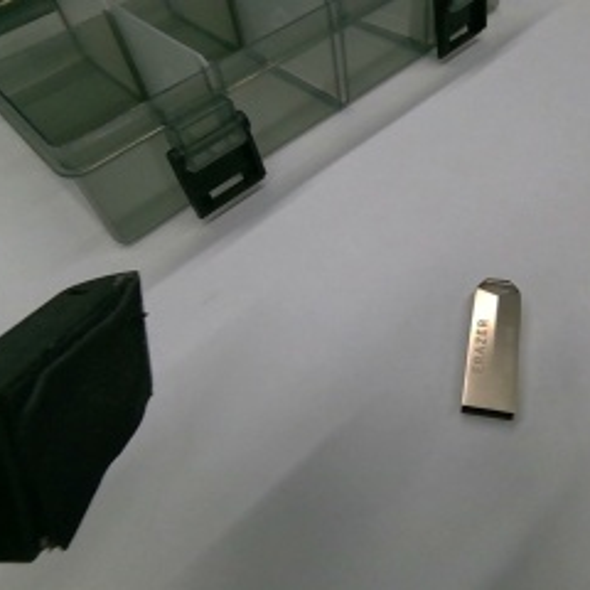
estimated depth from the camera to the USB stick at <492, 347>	13 centimetres.
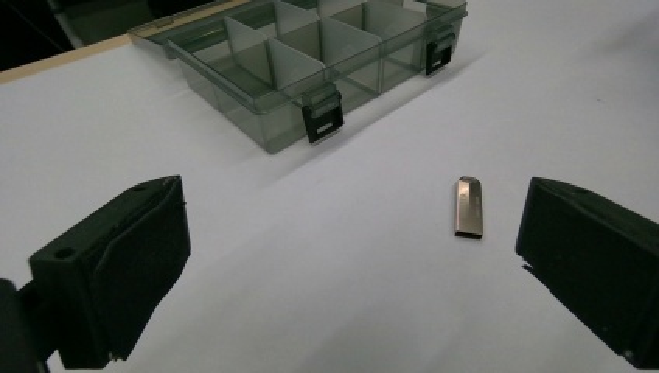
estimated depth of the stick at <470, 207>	17 centimetres.
